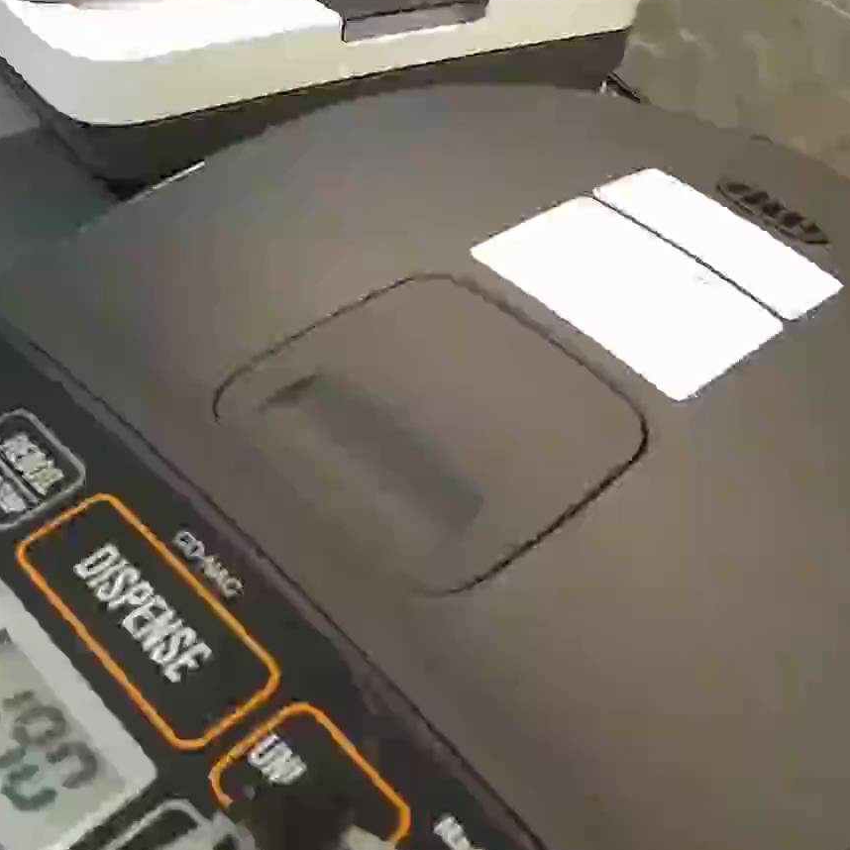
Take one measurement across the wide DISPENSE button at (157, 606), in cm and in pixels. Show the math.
Real size ≈ 1.9 cm
Opposite edges: (96, 658), (195, 574)
Size in the image = √((195 - 96)² + (658 - 574)²) = 130 px
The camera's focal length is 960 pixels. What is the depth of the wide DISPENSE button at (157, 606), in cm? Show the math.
Distance = focal length · real size / size in the image = 960 · 1.9 / 130 = 14.0 cm
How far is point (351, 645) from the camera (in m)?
0.136
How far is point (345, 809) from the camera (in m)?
0.123
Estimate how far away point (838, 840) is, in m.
0.129
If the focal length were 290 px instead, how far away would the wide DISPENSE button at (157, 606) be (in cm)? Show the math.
Distance = focal length · real size / size in the image = 290 · 1.9 / 130 = 4.2 cm
